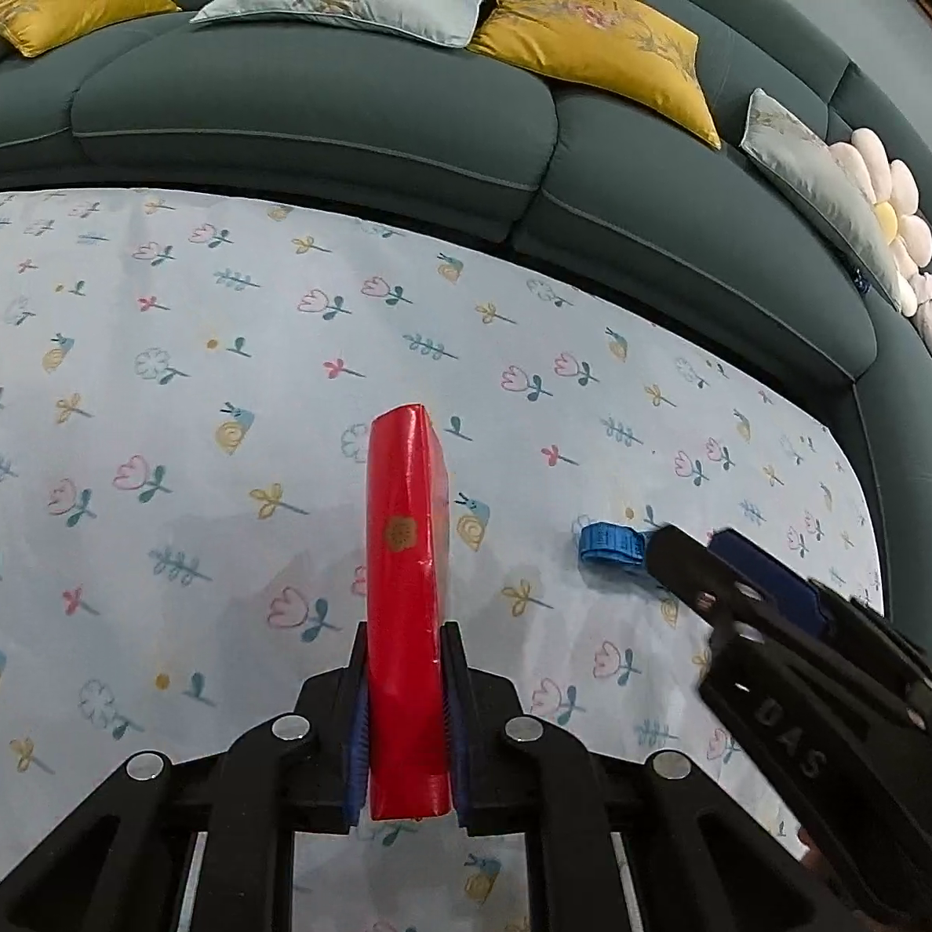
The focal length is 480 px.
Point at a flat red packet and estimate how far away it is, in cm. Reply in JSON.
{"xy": [406, 564], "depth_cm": 9.8}
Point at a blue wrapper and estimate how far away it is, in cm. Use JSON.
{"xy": [610, 542], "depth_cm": 17.0}
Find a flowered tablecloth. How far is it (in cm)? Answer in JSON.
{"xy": [92, 470], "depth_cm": 15.5}
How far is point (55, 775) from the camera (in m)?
0.12
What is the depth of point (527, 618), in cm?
17.1
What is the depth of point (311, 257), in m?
0.21
